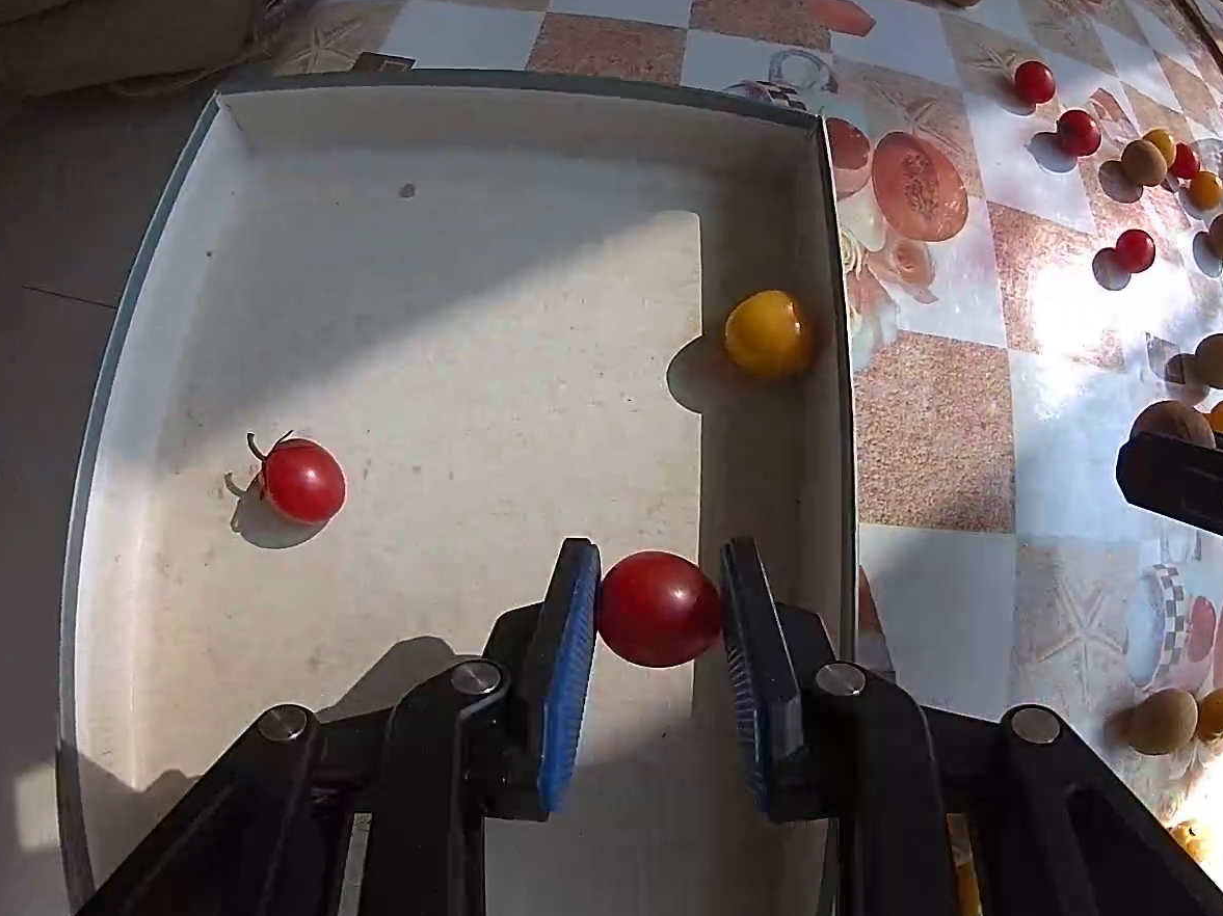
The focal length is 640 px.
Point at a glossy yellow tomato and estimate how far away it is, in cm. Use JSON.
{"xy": [766, 335], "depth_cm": 17.0}
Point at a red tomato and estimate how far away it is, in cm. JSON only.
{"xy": [656, 608], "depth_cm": 10.6}
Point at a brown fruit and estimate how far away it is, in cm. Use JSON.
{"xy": [1211, 354], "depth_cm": 19.8}
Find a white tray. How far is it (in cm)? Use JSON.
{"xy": [477, 285], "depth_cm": 18.6}
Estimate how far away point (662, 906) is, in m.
0.134
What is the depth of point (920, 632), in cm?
16.9
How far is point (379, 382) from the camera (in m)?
0.172
